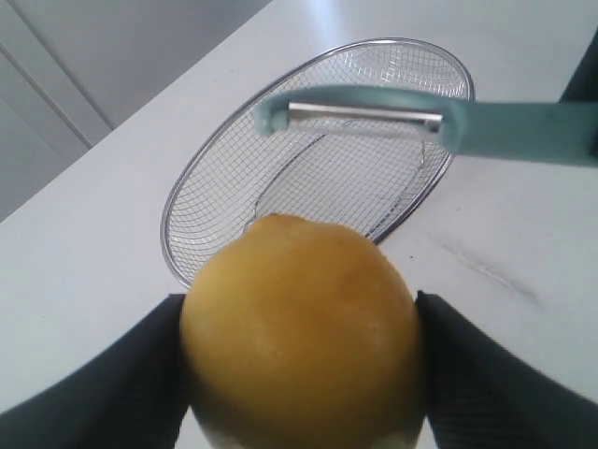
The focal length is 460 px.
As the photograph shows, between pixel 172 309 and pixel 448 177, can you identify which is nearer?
pixel 172 309

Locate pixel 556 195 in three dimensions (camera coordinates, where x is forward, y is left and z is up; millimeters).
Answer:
(367, -205, 7)

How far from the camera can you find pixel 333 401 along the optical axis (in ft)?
0.289

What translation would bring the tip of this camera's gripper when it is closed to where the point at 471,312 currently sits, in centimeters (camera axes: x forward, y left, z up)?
(21.0, -12.2, -4.6)

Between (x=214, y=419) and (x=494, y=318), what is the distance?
277mm

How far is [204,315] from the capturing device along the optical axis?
0.098m

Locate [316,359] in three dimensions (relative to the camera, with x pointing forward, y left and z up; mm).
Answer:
(89, -4, -30)

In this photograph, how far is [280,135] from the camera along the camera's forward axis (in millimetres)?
476

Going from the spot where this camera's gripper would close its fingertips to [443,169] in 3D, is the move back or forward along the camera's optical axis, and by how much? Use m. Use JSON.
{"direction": "forward", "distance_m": 0.215}

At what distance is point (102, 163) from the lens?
594 millimetres

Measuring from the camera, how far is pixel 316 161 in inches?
18.24

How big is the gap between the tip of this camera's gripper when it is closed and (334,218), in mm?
295

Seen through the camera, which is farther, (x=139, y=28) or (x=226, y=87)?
(x=139, y=28)

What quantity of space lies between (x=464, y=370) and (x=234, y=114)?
0.390 m

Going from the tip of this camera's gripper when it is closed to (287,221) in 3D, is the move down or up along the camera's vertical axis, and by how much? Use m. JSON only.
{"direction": "up", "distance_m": 0.027}

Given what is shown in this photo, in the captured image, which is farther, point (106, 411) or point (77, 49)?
point (77, 49)

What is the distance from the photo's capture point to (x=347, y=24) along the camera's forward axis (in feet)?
1.983

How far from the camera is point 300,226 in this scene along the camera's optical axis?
116 mm

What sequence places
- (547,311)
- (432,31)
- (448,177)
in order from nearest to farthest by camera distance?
(547,311) < (448,177) < (432,31)

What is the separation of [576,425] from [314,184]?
15.13 inches

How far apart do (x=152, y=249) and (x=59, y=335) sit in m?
0.114

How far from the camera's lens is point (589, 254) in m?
0.330

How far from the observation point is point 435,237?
37.7 centimetres

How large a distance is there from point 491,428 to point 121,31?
1.033 meters

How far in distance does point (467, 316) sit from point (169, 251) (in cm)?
22.8

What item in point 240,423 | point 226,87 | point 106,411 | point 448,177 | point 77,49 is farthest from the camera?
point 77,49

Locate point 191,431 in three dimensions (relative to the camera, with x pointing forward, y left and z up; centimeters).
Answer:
(34.4, 7.9, -16.9)
